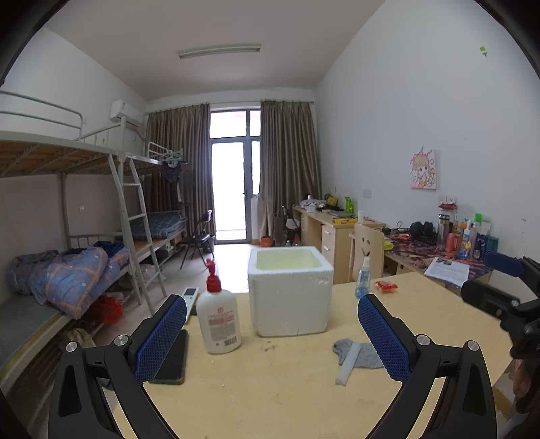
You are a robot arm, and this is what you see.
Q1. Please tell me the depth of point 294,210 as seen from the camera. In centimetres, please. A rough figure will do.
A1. About 364 cm from the camera.

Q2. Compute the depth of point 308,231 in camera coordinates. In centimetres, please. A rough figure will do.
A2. Roughly 272 cm.

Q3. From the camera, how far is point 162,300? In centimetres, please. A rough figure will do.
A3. Around 186 cm.

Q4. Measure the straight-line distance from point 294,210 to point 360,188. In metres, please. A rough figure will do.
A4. My estimate is 1.49 m.

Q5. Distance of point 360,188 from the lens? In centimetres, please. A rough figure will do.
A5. Approximately 231 cm.

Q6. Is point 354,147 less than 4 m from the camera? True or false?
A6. true

